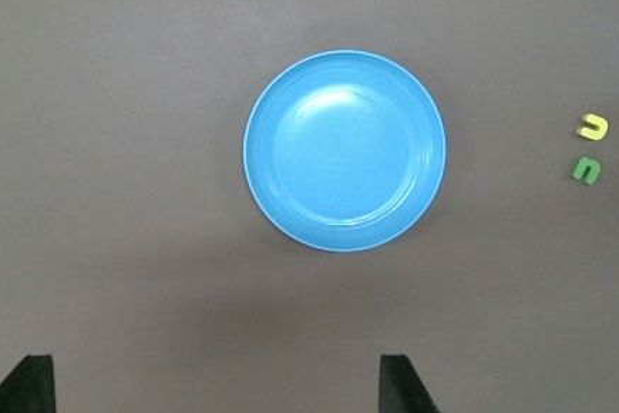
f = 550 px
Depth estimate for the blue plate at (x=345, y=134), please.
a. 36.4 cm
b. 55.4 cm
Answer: b
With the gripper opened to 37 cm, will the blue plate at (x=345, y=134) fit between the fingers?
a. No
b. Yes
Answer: b
